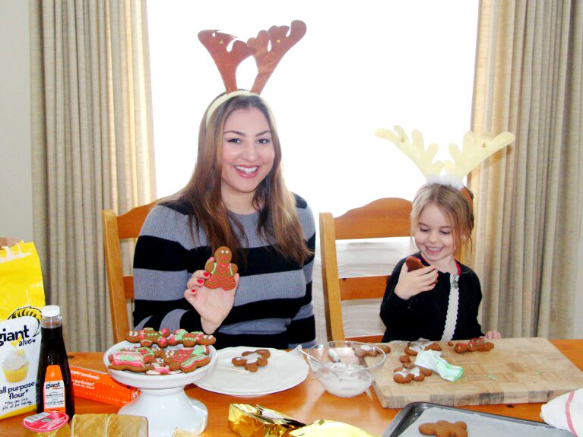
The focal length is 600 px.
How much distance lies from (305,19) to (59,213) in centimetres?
133

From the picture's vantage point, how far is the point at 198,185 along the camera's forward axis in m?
1.61

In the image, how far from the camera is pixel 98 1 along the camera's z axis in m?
2.35

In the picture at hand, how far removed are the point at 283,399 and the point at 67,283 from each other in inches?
66.0

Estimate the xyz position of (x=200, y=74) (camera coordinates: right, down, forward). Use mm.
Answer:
(-393, -619, 2567)

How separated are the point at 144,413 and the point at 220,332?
2.05 ft

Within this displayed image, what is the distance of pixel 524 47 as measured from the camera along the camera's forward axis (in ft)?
8.48

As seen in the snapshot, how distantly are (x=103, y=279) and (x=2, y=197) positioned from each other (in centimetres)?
55

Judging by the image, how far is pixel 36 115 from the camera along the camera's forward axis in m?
2.37

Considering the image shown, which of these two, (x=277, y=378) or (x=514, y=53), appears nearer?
(x=277, y=378)

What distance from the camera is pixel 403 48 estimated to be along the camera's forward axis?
8.70 ft

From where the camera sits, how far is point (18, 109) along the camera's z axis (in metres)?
2.48

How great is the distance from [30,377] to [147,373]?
24 centimetres

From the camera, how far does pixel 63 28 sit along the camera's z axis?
2.36 metres

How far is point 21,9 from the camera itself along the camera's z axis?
2.42 metres

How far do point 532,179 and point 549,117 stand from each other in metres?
0.29

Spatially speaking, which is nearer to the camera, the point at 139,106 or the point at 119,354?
the point at 119,354

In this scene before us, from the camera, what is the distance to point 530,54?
101 inches

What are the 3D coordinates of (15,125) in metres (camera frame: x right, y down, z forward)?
(-1.16, -0.39, 2.49)

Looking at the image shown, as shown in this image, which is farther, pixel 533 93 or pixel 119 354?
pixel 533 93

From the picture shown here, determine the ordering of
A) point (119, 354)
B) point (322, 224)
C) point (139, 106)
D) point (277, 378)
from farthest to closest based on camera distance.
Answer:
point (139, 106)
point (322, 224)
point (277, 378)
point (119, 354)

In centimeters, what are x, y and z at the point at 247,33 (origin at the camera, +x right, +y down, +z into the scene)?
(-19, -80, 259)

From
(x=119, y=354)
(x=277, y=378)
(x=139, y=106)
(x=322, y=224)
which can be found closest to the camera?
(x=119, y=354)
